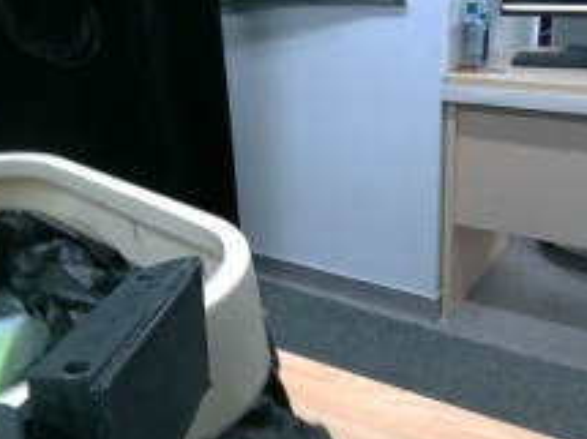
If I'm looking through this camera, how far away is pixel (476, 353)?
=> 158.3 centimeters
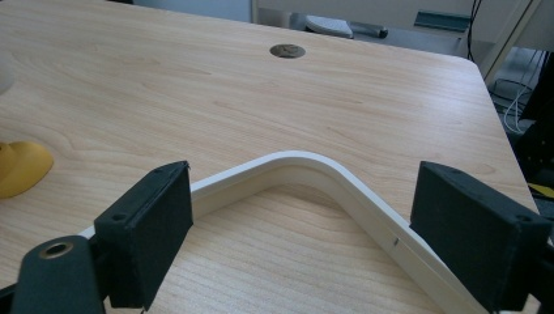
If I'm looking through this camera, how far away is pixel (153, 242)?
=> 7.1 centimeters
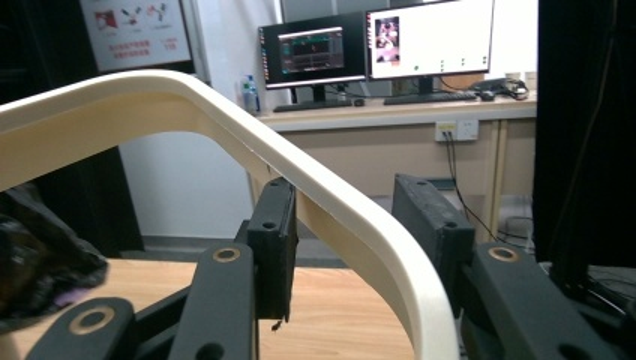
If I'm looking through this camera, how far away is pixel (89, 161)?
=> 154.9 centimeters
